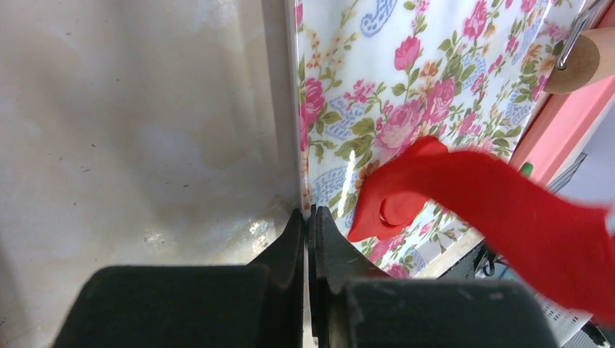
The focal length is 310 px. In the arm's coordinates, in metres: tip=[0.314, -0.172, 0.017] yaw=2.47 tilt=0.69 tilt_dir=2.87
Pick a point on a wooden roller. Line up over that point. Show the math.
Wooden roller: at (590, 63)
Where the gripper would land: (308, 210)
Error right in the image ~ 0.214 m
Error up in the image ~ 0.041 m
Image right, in the arm's axes = (cos(yaw), sin(yaw)) = (cos(2.47), sin(2.47)) = (-0.783, 0.622)
Image up, in the arm's axes = (-sin(yaw), cos(yaw)) = (-0.622, -0.783)
Move = error right * image right + error up * image up = 0.214 * (-0.783, 0.622) + 0.041 * (-0.622, -0.783) = (-0.193, 0.101) m
Target = tip + move = (0.314, -0.172) + (-0.193, 0.101) = (0.121, -0.071) m
Distance to move = sqrt((-0.193)**2 + 0.101**2) = 0.218 m
Lined up before moving (within 0.02 m)? 0.218 >= 0.02, so no
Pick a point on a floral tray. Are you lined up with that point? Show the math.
Floral tray: at (417, 68)
Where the gripper would land: (308, 210)
Error right in the image ~ 0.057 m
Error up in the image ~ 0.059 m
Image right, in the arm's axes = (cos(yaw), sin(yaw)) = (cos(2.47), sin(2.47)) = (-0.783, 0.622)
Image up, in the arm's axes = (-sin(yaw), cos(yaw)) = (-0.622, -0.783)
Move = error right * image right + error up * image up = 0.057 * (-0.783, 0.622) + 0.059 * (-0.622, -0.783) = (-0.081, -0.011) m
Target = tip + move = (0.314, -0.172) + (-0.081, -0.011) = (0.233, -0.183) m
Distance to move = sqrt((-0.081)**2 + (-0.011)**2) = 0.082 m
Lined up (within 0.02 m)? 0.082 >= 0.02, so no
